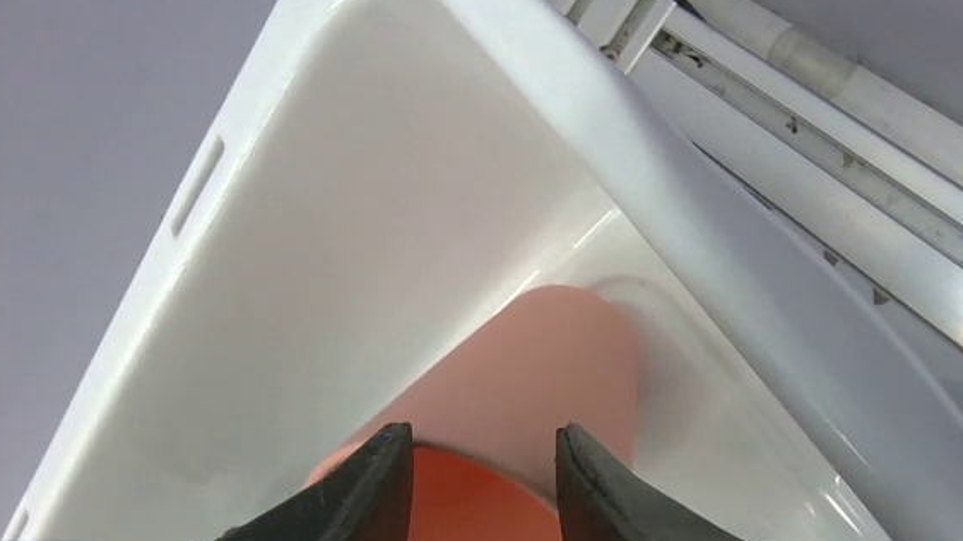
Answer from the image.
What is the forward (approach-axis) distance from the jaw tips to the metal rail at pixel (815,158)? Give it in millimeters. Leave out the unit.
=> 143
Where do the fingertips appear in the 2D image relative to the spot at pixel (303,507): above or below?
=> above
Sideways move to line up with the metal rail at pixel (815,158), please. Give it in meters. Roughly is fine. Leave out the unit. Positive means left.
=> -0.13
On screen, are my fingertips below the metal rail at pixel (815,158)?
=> yes
